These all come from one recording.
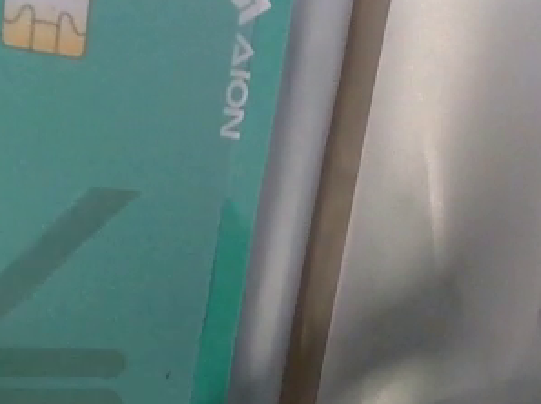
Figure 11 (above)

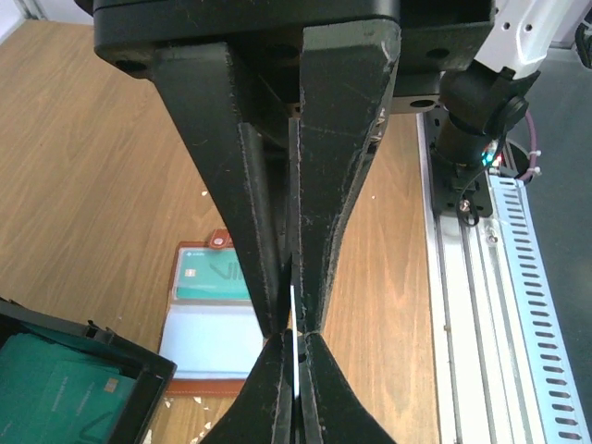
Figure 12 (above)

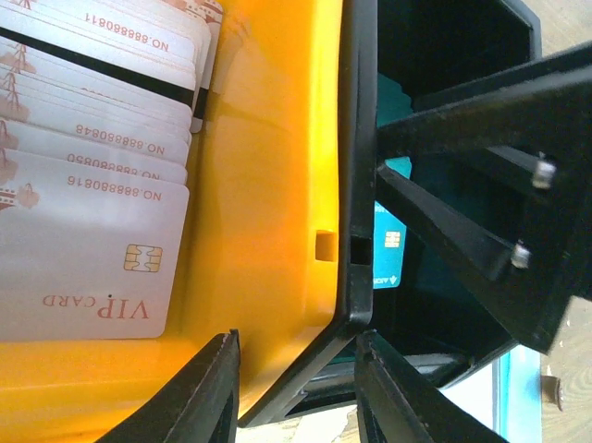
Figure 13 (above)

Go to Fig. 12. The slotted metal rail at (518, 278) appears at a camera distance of 15.6 inches.
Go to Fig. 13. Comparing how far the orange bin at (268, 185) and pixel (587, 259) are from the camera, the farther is the orange bin at (268, 185).
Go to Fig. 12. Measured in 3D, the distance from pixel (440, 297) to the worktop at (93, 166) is 17.8 inches.
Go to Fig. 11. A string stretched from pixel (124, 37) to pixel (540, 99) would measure 2.0 inches.
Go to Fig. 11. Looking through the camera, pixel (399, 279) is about 3.7 inches away.
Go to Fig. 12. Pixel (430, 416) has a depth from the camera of 12.7 inches.
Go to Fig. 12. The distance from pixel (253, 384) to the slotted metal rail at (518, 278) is 16.4 inches.
